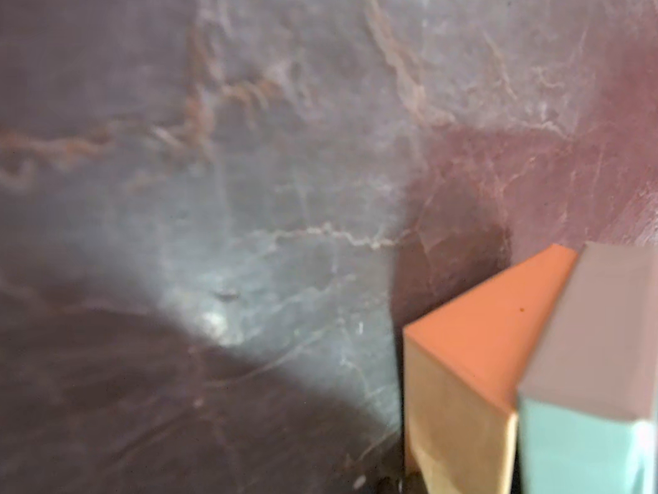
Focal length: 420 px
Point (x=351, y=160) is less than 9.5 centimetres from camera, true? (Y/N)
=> Y
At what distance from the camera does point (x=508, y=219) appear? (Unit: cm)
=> 9.1 centimetres
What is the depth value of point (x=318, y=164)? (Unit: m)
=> 0.059 metres
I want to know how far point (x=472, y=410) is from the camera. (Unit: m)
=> 0.066 metres
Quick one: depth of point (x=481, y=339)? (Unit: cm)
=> 7.2 centimetres
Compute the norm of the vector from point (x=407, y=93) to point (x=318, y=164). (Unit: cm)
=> 1.8 centimetres
